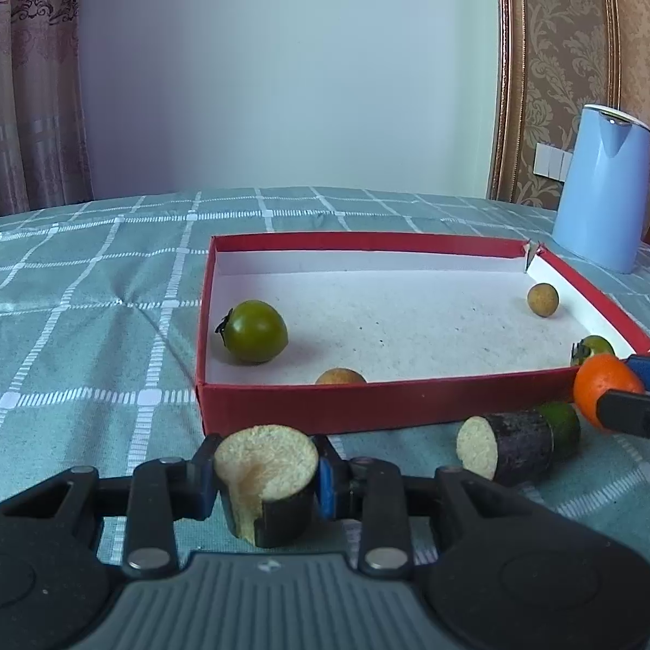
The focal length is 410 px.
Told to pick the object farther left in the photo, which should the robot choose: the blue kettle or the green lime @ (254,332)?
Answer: the green lime
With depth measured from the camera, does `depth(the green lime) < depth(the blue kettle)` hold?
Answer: yes
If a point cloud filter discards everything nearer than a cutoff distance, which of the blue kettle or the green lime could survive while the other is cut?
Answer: the blue kettle
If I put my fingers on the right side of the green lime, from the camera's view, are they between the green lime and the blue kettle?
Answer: yes
